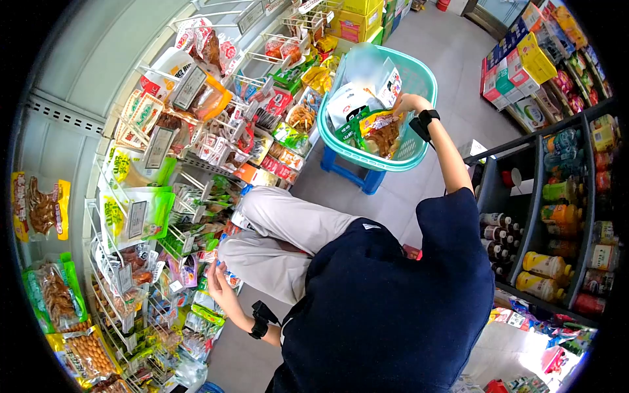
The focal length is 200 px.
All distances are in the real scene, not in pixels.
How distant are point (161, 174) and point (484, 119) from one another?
1943 millimetres

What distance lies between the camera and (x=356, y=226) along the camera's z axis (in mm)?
595

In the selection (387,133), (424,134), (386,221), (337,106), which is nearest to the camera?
(424,134)

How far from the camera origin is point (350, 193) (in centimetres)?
118.1

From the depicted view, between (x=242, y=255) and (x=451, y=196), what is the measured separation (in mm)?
583

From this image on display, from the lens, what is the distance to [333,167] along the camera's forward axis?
1.125 m

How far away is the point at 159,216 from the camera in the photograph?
0.436 metres

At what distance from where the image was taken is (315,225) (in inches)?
23.61

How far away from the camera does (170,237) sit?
586mm

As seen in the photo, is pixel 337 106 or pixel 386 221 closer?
pixel 337 106

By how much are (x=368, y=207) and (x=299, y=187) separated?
16.24 inches

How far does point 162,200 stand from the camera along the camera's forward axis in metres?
0.433

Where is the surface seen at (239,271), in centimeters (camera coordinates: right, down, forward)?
(-25.1, 24.4, 56.7)

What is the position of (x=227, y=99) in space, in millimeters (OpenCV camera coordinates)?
(-255, -263, 477)

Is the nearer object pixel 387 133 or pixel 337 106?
pixel 337 106

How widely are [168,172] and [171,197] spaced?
71mm

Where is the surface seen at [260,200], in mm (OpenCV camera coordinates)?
(-181, 21, 613)

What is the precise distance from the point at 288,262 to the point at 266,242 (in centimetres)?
15.0

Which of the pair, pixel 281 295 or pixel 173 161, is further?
pixel 281 295

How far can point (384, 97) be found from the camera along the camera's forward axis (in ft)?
1.822

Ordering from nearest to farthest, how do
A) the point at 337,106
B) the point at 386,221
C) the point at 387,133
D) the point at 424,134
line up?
the point at 424,134 → the point at 337,106 → the point at 387,133 → the point at 386,221

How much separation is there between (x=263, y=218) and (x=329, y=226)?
0.206 m

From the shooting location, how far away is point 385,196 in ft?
3.892
